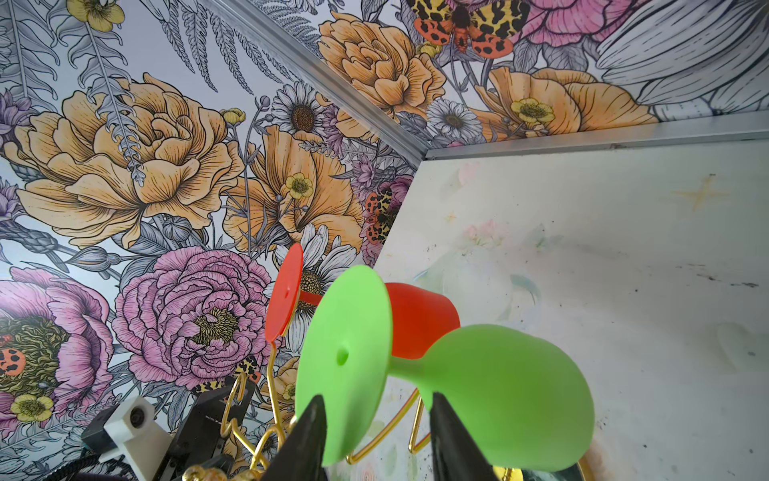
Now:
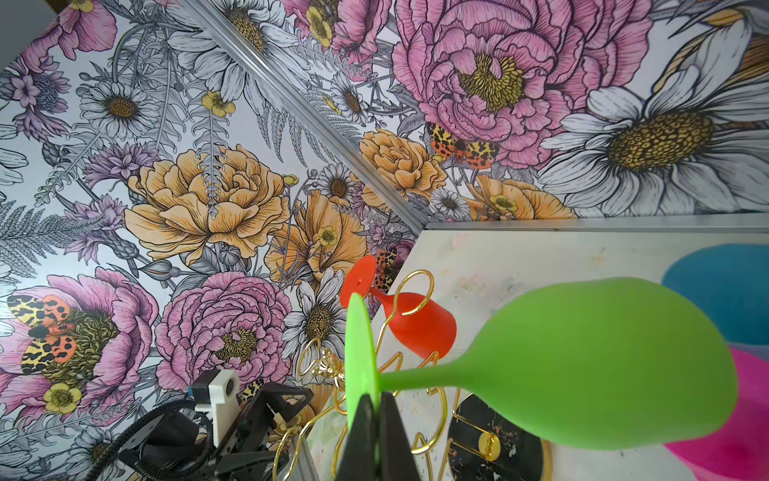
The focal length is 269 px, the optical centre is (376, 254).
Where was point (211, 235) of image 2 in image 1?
[145, 206]
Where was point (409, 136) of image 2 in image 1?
[380, 17]
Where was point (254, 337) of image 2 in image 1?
[233, 316]
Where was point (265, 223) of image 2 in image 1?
[213, 181]
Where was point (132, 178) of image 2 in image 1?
[9, 146]
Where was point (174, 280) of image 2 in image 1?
[116, 269]
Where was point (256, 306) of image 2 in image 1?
[227, 283]
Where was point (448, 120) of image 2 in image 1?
out of view
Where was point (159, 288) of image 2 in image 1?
[100, 280]
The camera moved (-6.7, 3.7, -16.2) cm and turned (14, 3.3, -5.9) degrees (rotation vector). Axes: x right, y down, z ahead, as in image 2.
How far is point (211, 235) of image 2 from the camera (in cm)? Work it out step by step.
In image 1: (145, 206)
Lens distortion: small
Corrected for the turn = (145, 206) rotated by (-14, -3.3, 5.9) degrees = (126, 247)
Disparity in x = 126 - 211 = -85 px
Pixels from centre = 126 - 376 = -250 px
Depth = (focal length · move right - pixels from centre · move ahead) / disparity = (269 · (-6.7) - (-250) · (-16.2)) / (-85) = (-1802.3 - 4050) / (-85) = -5852.3 / (-85) = 68.9 cm
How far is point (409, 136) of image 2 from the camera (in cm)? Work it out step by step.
In image 1: (380, 17)
Lens distortion: small, but non-square pixels can throw off triangulation
Depth ≈ 62.6 cm
